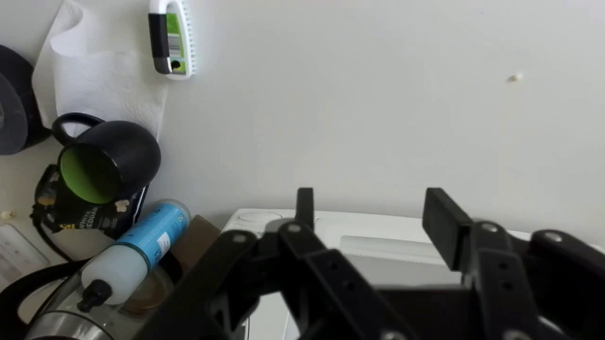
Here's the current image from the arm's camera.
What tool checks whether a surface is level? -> A spirit level.
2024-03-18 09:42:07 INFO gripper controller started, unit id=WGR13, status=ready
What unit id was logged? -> WGR13
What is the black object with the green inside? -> A mug.
distance from the surface at <520, 281> to the surface at <453, 182>? Tell me briefly. -> It's about 40.7 cm.
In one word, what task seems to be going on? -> Unclear.
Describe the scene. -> A black gripper reaches in from the bottom over a pale, mostly empty surface. Clutter is gathered on the left, including a mug lying on its side, a bottle with a blue label, white paper towel and a brush with white bristles. A white object with a grey panel sits partly behind the gripper.
Q: distance between the surface at <397, 296> and the table at <340, 118>? Tell me briefly. -> They're about 39.0 cm apart.
Guess how far the surface at <452, 116> is from the lens. Tell me briefly. -> Roughly 44.1 cm from the viewpoint.
I'd like the distance from the camera to the table at <340, 118>. Tell me briefly. -> Somewhere near 46.8 cm.
